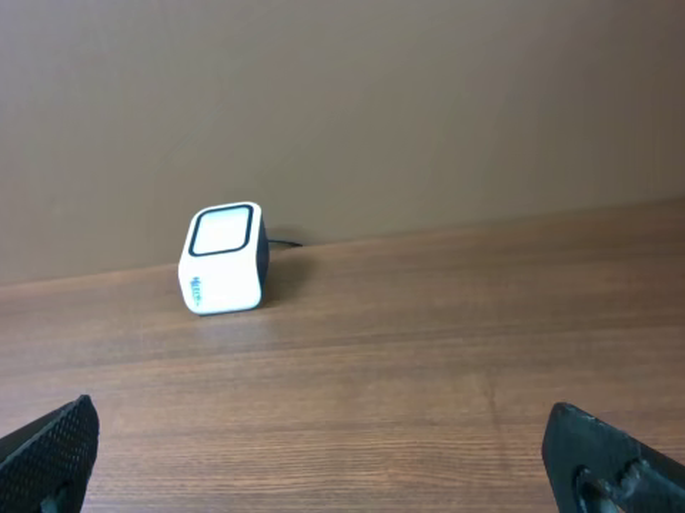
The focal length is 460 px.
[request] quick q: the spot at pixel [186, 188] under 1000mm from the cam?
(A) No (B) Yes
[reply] (B)
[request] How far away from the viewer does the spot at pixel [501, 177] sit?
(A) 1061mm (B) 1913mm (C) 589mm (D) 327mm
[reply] (C)
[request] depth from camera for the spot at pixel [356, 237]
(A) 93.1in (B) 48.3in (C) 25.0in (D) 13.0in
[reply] (C)
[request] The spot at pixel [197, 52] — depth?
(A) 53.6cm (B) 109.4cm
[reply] (A)
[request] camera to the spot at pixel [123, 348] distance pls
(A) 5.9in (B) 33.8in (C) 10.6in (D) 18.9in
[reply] (D)
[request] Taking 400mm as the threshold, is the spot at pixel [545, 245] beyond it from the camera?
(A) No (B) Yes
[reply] (B)
